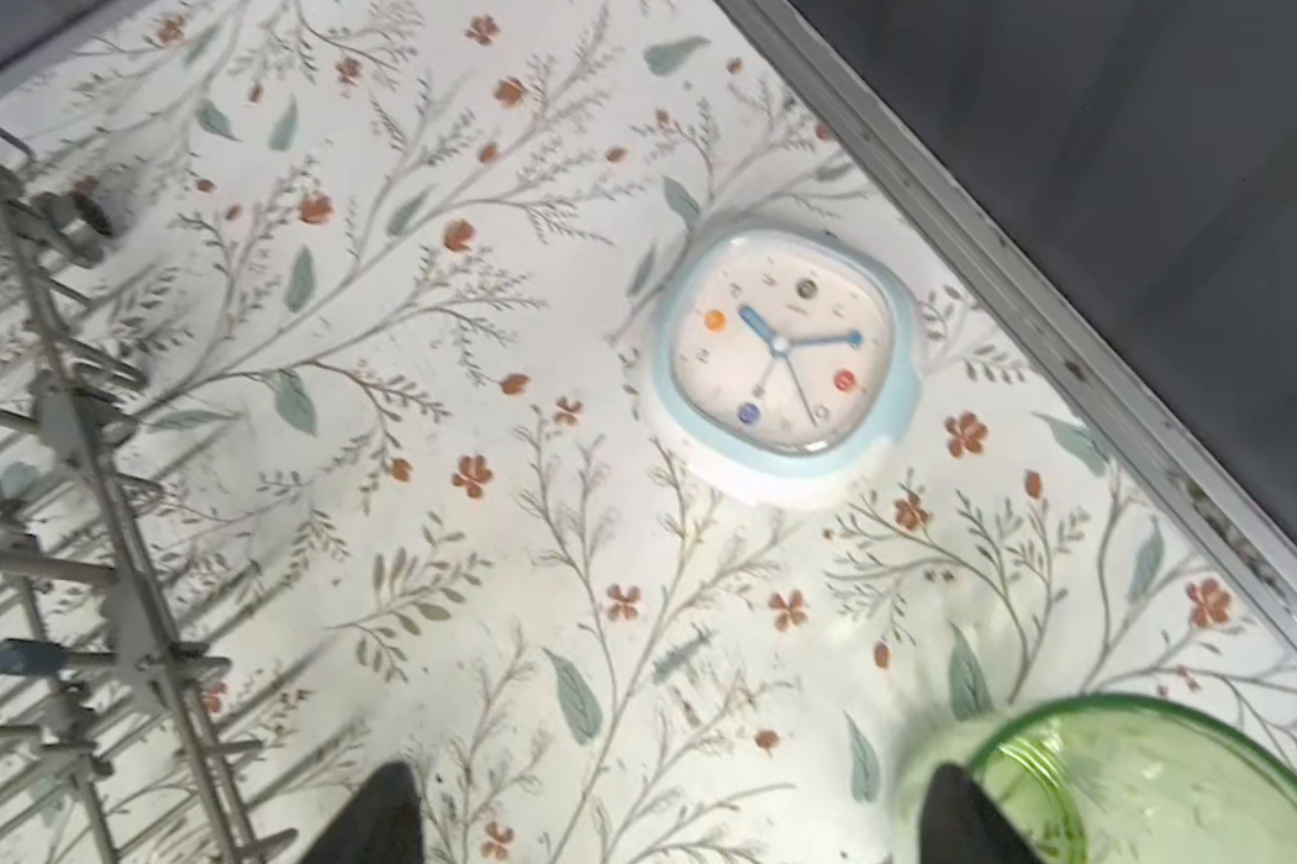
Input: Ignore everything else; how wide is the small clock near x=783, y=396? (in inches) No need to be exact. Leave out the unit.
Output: 4
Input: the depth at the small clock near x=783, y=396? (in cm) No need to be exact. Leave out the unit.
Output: 31
